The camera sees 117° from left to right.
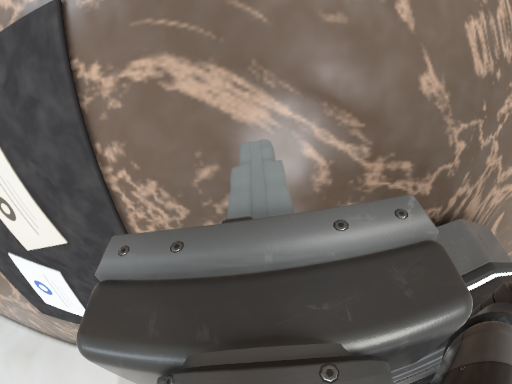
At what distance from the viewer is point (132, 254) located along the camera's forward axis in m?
0.074

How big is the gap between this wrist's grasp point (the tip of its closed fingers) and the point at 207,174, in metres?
0.198

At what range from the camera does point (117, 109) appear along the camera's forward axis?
281 millimetres

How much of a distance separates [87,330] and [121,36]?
11.94 inches

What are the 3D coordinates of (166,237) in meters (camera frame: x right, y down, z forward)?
(-0.030, 0.015, 0.078)

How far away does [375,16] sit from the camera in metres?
0.217

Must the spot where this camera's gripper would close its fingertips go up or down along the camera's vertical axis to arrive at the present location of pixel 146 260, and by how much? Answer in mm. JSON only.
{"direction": "down", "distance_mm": 46}

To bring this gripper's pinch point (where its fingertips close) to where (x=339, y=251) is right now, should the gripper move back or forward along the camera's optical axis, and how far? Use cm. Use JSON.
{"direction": "back", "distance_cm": 9.9}

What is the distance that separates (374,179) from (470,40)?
0.270 meters

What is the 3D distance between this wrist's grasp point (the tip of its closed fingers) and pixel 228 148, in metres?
0.169

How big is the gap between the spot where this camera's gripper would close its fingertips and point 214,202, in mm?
229

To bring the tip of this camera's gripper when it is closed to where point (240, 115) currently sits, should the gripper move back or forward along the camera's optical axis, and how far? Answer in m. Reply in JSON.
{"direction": "forward", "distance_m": 0.134}

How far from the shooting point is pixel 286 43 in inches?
9.59

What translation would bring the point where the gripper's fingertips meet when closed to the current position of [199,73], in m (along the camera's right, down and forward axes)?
(-0.066, -0.112, 0.100)

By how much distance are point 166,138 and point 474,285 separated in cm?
51.9

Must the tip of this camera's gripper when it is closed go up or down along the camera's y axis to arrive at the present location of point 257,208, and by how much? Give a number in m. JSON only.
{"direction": "down", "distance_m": 0.031}

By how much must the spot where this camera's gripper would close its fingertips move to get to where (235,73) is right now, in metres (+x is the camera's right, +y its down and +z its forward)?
(-0.024, -0.111, 0.102)

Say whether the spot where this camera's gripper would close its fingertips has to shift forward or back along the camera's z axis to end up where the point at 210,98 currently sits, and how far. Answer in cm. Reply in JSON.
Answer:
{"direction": "forward", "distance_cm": 12.0}

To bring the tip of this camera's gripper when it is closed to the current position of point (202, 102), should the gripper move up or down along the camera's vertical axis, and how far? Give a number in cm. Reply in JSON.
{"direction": "up", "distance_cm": 8.3}

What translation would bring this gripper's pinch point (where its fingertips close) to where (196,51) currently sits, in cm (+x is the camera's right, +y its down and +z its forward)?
(-6.8, -13.4, 8.4)
